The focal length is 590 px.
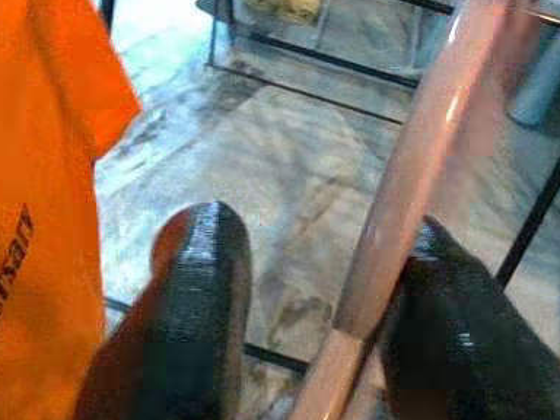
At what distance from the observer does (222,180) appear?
1.135m

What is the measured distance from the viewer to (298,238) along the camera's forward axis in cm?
107.2

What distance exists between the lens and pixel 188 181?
1.117 metres

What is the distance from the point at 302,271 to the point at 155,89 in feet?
1.776

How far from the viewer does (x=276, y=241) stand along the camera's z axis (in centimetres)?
105.7

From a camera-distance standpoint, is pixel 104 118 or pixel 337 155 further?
pixel 337 155

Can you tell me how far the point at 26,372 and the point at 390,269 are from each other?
30.9 cm

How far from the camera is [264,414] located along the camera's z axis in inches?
32.97

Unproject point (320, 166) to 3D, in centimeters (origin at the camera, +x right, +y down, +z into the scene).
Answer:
(8.1, -8.7, 120.4)

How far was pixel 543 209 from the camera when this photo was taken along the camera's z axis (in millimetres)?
703

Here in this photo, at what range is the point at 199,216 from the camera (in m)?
0.081

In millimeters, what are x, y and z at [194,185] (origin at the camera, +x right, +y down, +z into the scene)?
(-162, -45, 1112)

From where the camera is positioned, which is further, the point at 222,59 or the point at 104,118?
the point at 222,59

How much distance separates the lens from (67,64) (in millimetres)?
354

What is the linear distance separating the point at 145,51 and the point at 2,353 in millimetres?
1143

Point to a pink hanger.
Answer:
(420, 169)
